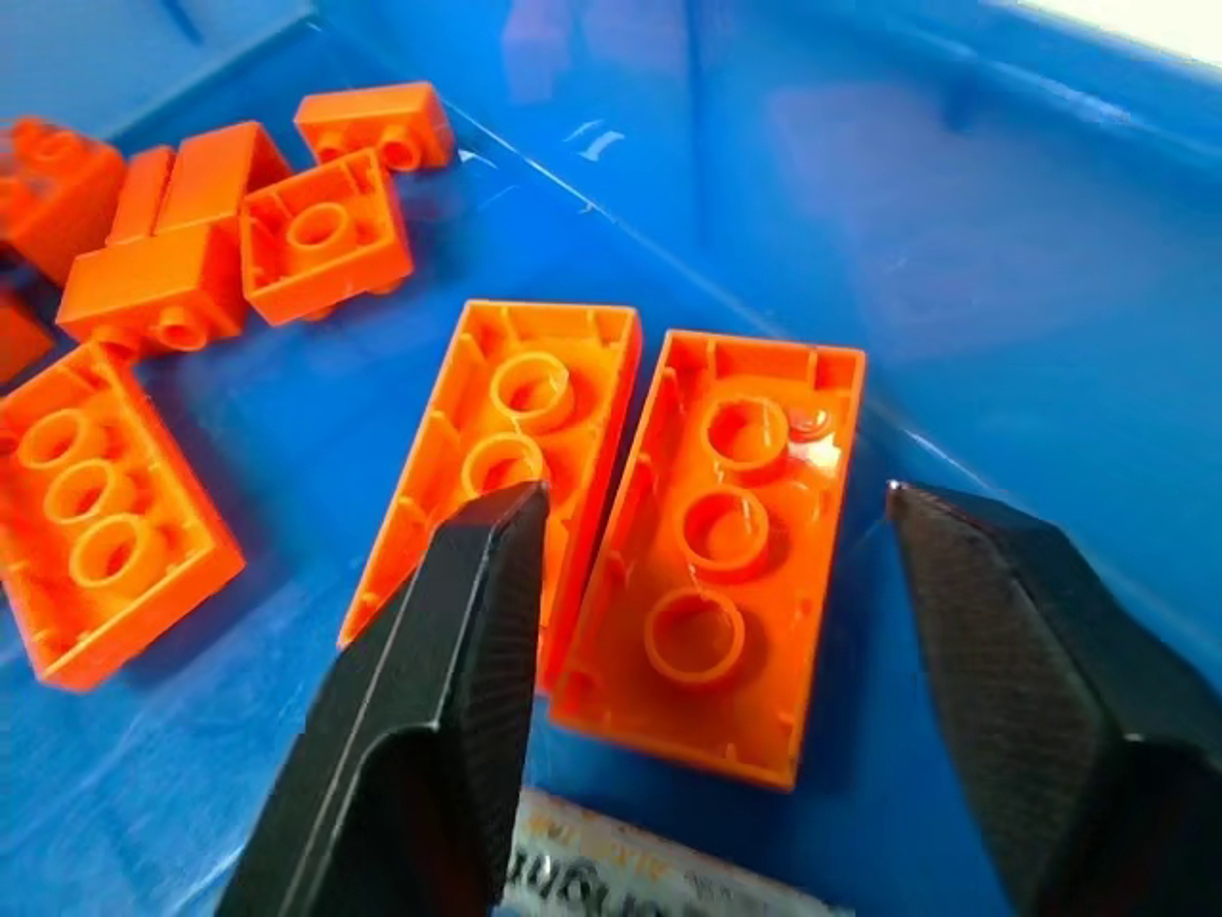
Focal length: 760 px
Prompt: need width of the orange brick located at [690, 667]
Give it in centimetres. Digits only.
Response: 3.0

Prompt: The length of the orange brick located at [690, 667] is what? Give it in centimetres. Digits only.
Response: 6.2

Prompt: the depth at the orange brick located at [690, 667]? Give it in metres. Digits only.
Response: 0.098

